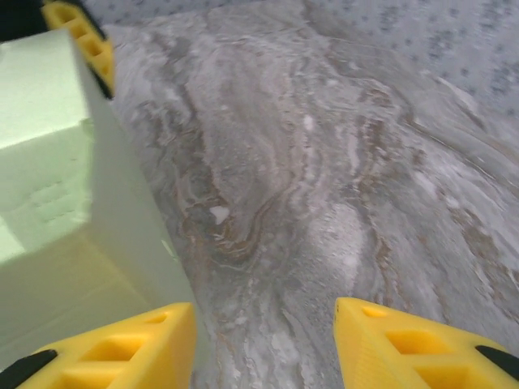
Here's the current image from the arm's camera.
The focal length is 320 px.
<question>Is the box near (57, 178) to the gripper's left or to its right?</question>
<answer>left</answer>
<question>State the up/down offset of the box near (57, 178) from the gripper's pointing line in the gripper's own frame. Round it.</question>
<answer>up 0.03 metres</answer>
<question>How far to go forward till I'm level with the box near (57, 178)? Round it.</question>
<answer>0.03 metres</answer>
